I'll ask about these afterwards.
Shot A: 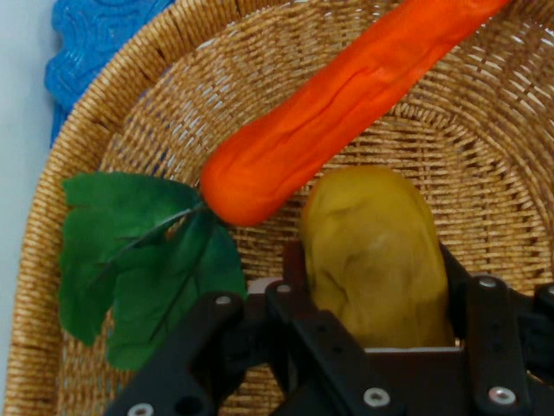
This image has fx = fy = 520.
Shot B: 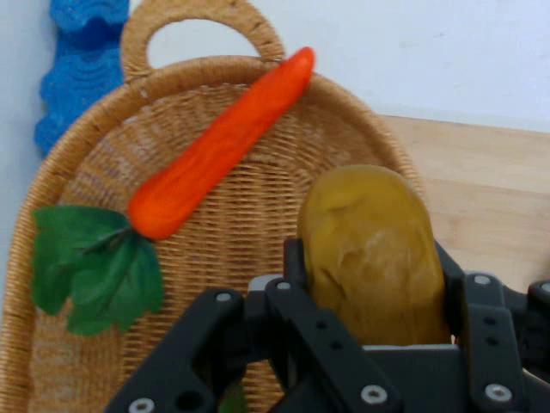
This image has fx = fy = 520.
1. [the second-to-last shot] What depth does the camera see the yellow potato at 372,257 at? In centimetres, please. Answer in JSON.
{"value_cm": 15.6}
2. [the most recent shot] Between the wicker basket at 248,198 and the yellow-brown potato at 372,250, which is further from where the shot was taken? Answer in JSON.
{"value": "wicker basket"}
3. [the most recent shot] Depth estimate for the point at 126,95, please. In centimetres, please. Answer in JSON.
{"value_cm": 36.0}
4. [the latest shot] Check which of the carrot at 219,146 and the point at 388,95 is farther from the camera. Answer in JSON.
{"value": "point at 388,95"}
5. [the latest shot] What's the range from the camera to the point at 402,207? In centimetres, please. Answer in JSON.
{"value_cm": 16.5}
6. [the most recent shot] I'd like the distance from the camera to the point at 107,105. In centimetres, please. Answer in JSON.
{"value_cm": 35.7}
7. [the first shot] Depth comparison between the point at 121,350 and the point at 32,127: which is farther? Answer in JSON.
{"value": "point at 32,127"}
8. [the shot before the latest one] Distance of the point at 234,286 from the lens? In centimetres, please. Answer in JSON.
{"value_cm": 25.7}
